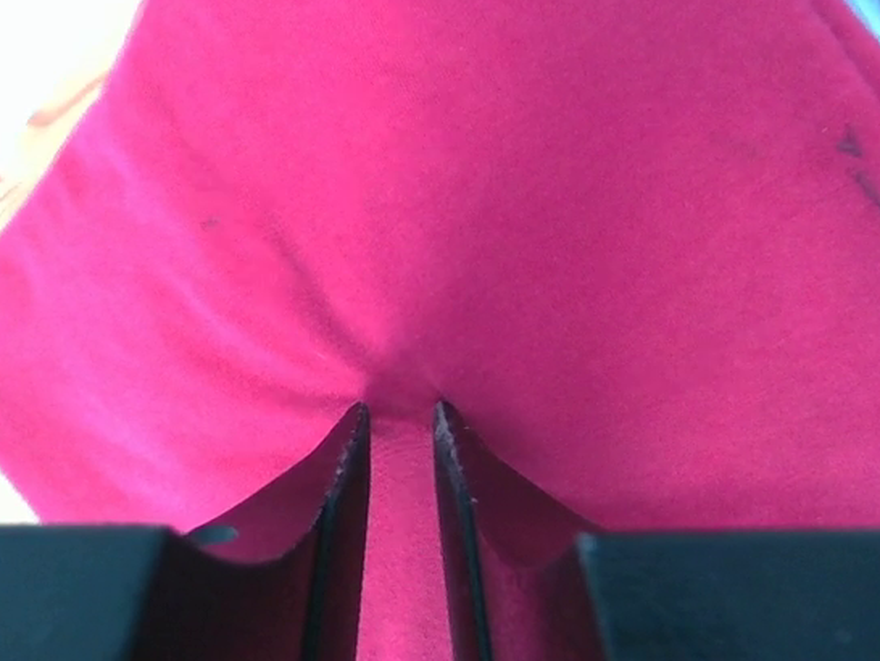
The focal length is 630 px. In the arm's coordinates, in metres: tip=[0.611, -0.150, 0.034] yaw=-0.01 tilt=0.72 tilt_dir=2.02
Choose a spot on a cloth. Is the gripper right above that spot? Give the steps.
Cloth: pixel (595, 200)
Going straight down, the gripper lands at: (402, 421)
Error right in the image ≈ 0.040 m
Error up in the image ≈ 0.051 m
Image right, in the arm's axes = (cos(yaw), sin(yaw)) = (cos(-0.01), sin(-0.01)) = (1.000, -0.010)
Image up, in the arm's axes = (-sin(yaw), cos(yaw)) = (0.010, 1.000)
Move = error right · image right + error up · image up = 0.040 · (1.000, -0.010) + 0.051 · (0.010, 1.000) = (0.041, 0.051) m
Goal = tip + move = (0.611, -0.150) + (0.041, 0.051) = (0.652, -0.099) m
Length of the move = √(0.041² + 0.051²) = 0.065 m
Lined up (within 0.02 m)? 0.065 ≥ 0.02, so no
